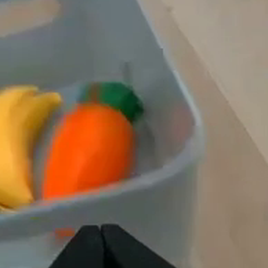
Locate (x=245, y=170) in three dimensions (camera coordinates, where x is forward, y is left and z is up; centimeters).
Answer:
(23.2, -5.3, -1.8)

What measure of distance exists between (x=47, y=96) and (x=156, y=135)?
0.077 m

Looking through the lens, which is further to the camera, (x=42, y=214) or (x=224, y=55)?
(x=224, y=55)

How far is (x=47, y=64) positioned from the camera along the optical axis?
0.293 meters

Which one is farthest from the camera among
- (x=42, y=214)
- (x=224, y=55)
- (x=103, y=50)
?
(x=224, y=55)

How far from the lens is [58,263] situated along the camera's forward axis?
7.9 cm

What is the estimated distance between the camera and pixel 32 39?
0.285m

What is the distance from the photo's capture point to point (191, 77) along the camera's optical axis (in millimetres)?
302

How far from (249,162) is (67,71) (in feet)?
0.425

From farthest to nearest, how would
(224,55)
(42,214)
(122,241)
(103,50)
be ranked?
(224,55) → (103,50) → (42,214) → (122,241)

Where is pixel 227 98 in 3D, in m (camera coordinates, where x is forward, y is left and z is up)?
(0.279, -0.053, 0.020)

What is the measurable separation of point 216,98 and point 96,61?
7.7 cm

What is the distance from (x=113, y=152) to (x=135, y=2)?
75mm

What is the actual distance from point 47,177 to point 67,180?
0.011 meters

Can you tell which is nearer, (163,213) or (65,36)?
(163,213)

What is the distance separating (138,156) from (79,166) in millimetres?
44

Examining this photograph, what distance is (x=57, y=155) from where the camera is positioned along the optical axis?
210 millimetres

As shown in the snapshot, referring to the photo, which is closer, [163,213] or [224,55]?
[163,213]

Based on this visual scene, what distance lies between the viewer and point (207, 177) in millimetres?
232

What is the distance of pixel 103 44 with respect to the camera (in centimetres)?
28.0

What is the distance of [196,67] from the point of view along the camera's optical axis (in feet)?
1.019

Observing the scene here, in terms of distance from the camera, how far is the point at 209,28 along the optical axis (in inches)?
13.64

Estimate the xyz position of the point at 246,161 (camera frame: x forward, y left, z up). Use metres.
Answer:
(0.237, -0.055, -0.014)
